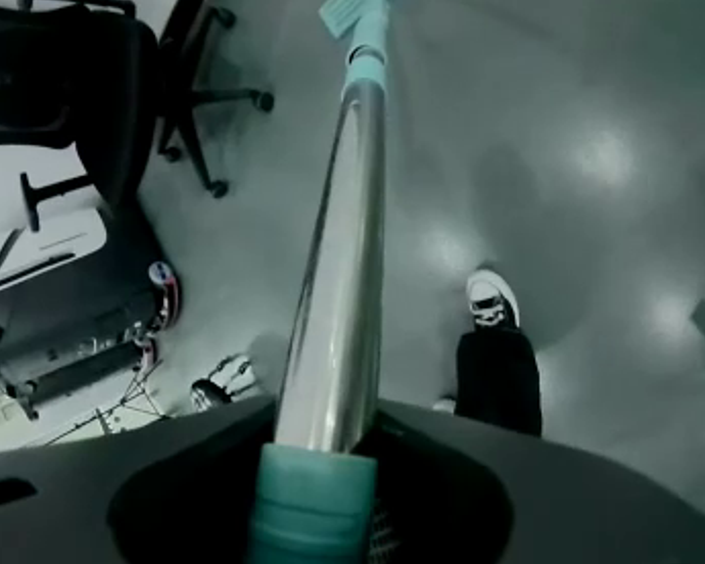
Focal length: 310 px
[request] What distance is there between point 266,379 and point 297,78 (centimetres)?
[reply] Going straight from point 266,379 to point 297,78 covers 124 centimetres.
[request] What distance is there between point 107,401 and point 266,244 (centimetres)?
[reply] Going straight from point 107,401 to point 266,244 covers 235 centimetres.
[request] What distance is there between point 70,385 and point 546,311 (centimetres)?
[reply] Going straight from point 70,385 to point 546,311 covers 266 centimetres.
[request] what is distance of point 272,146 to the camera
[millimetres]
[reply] Point 272,146 lies at roughly 938 millimetres from the camera.
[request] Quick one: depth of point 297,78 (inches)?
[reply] Measured from the camera, point 297,78 is 32 inches away.
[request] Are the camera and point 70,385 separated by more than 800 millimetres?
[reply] Yes.
